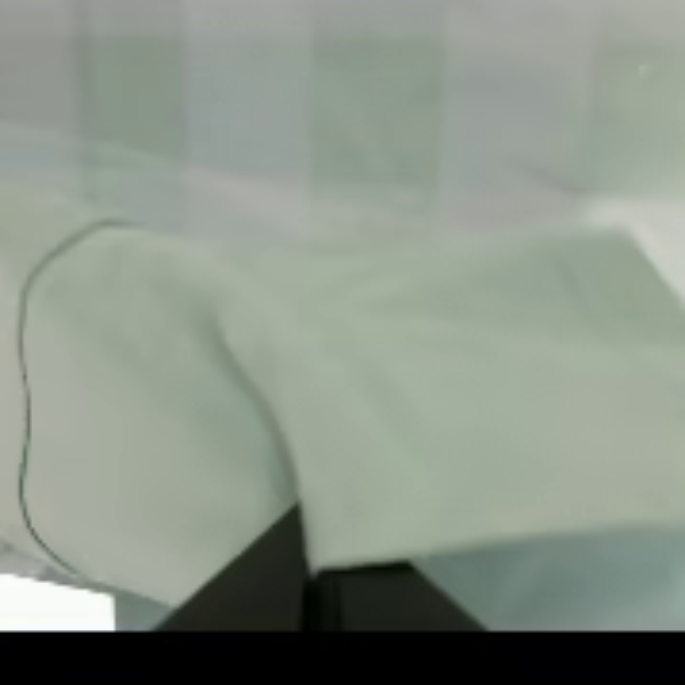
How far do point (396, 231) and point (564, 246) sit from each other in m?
0.050

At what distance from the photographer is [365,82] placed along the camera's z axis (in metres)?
0.259

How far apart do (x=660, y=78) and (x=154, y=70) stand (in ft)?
0.486

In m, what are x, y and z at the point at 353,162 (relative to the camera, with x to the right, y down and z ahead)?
(0.003, -0.055, 0.267)

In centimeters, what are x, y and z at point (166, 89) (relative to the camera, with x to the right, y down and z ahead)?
(-5.5, -7.9, 27.5)

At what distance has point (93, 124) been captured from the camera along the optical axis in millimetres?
284

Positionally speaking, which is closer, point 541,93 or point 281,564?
point 281,564

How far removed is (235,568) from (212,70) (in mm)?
171

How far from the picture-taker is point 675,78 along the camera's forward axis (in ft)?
0.786

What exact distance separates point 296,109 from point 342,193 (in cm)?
2.9

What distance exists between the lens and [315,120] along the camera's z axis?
0.874ft

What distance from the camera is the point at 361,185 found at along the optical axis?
0.882ft

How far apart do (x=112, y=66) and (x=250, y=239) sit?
0.228 ft

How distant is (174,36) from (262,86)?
32mm

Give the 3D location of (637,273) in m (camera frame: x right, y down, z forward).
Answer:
(0.084, -0.020, 0.254)

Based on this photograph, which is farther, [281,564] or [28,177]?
[28,177]

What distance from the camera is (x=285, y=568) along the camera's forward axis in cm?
15.4

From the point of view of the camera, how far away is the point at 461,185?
0.262m

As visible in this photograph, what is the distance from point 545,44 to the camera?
24.5cm

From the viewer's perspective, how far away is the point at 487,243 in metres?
0.262
